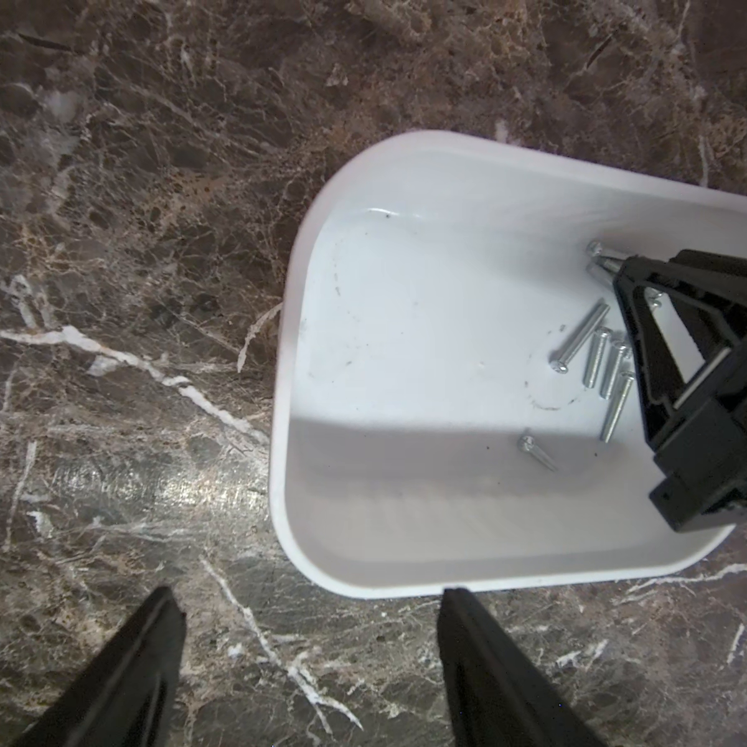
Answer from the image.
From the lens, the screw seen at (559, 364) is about 22.8cm away.
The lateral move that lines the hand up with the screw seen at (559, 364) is 13.5cm right.
